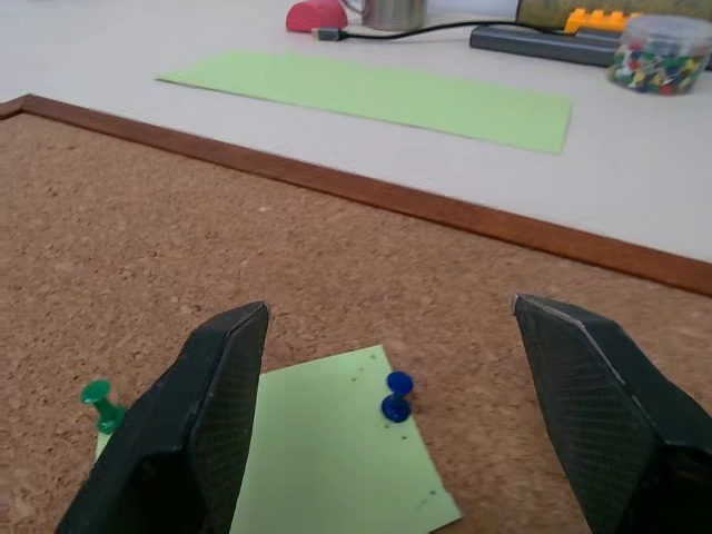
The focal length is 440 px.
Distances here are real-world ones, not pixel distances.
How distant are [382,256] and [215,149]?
0.368ft

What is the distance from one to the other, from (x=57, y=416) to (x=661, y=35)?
405mm

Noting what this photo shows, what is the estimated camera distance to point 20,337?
13.0cm

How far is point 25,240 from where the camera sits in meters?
0.165

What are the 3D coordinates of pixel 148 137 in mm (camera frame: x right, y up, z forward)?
(-108, 69, 229)

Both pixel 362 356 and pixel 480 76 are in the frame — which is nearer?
pixel 362 356

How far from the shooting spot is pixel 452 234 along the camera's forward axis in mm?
172

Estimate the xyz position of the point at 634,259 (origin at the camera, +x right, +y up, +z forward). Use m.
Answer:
(0.104, 0.003, 0.159)

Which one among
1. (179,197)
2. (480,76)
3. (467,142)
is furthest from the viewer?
(480,76)

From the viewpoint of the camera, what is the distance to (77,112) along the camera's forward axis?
253 millimetres

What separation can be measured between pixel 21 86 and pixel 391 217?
31.7cm

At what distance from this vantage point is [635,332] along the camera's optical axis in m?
0.136

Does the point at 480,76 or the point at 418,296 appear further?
the point at 480,76

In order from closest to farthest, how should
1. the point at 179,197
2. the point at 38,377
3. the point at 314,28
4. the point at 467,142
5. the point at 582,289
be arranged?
the point at 38,377 → the point at 582,289 → the point at 179,197 → the point at 467,142 → the point at 314,28

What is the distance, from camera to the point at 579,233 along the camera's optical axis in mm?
171

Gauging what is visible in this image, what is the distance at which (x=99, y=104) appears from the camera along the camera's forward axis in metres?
0.296

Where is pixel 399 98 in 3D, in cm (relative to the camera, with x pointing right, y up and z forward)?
(3.4, 11.9, 30.8)

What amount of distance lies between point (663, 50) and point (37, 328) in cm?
40.0

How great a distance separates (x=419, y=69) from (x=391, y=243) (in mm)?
248

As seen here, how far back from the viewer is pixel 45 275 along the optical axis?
151 millimetres

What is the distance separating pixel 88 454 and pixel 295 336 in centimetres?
6.0

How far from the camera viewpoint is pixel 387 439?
0.355 ft
